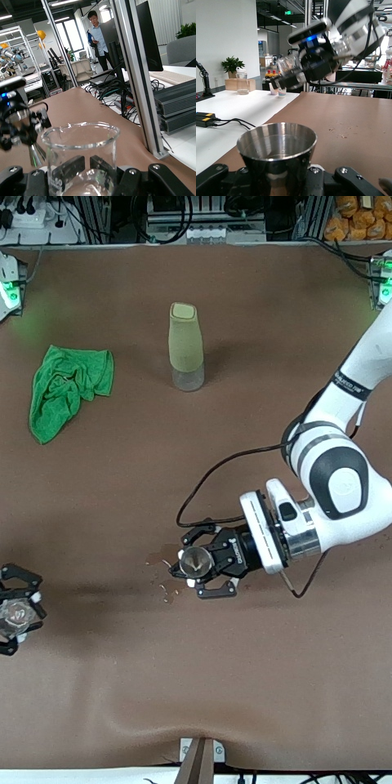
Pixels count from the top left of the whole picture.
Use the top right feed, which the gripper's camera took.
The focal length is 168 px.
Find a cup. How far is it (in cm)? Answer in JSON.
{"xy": [276, 150], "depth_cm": 13.7}
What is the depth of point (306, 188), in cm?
9.1
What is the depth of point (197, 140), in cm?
62.9
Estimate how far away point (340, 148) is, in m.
0.575
